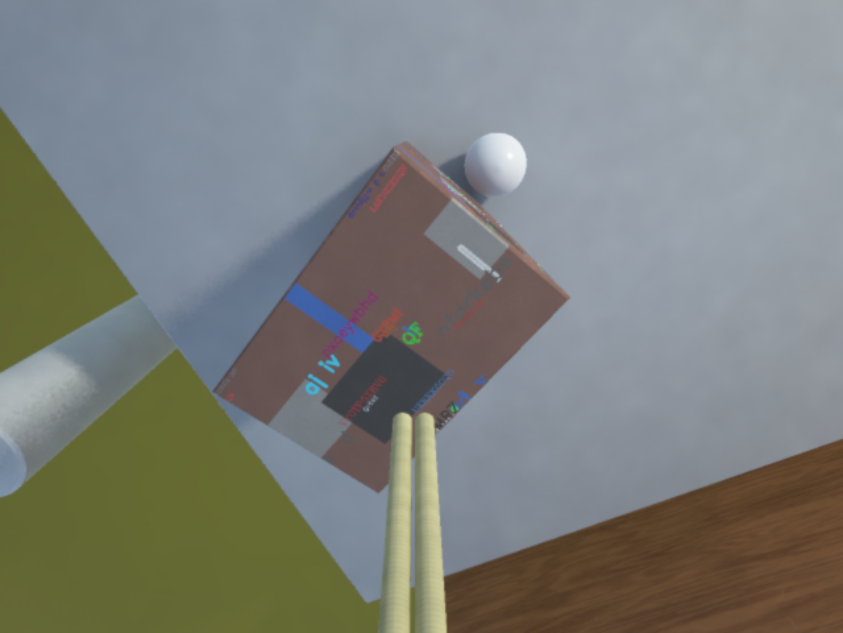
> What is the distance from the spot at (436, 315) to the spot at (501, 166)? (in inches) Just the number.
7
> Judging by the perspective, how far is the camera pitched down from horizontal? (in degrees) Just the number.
68
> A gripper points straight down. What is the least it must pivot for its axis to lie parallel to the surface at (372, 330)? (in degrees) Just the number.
90
